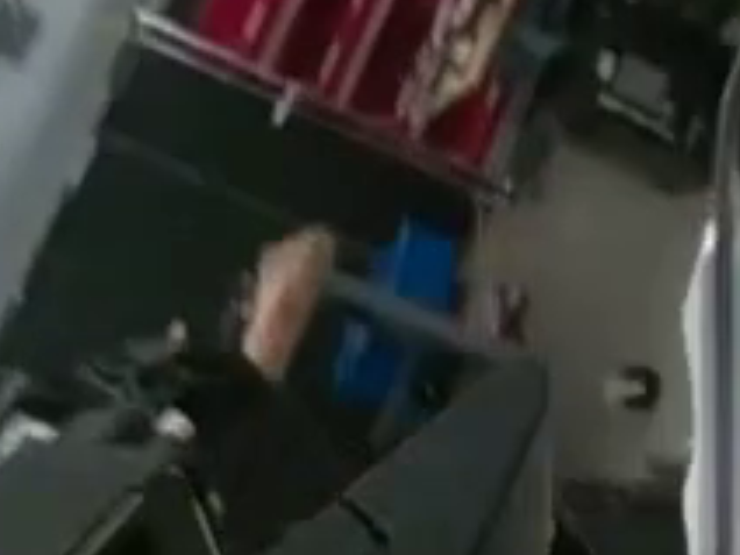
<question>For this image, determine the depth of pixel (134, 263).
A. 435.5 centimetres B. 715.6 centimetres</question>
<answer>A</answer>
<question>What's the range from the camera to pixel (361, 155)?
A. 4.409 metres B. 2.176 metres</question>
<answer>A</answer>
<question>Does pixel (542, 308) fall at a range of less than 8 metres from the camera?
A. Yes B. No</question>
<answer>A</answer>
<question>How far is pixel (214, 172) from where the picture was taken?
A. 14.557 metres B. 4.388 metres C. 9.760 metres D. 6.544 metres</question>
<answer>B</answer>
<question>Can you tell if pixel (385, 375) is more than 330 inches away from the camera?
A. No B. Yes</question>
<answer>A</answer>
